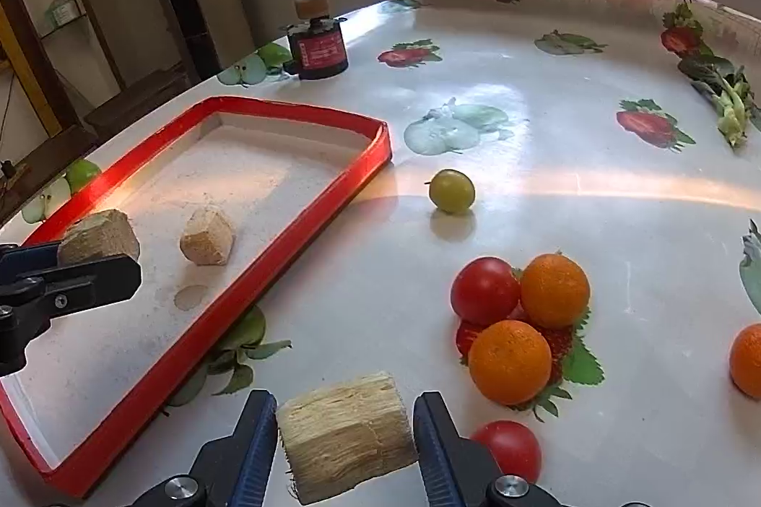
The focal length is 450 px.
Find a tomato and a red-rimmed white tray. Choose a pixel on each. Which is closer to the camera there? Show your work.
Tomato: at (484, 291), depth ≈ 19.4 cm
Red-rimmed white tray: at (280, 167), depth ≈ 32.6 cm
Depths: 19.4 < 32.6
Closer: tomato
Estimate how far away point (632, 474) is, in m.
0.146
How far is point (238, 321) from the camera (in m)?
0.240
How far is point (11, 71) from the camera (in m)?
1.405
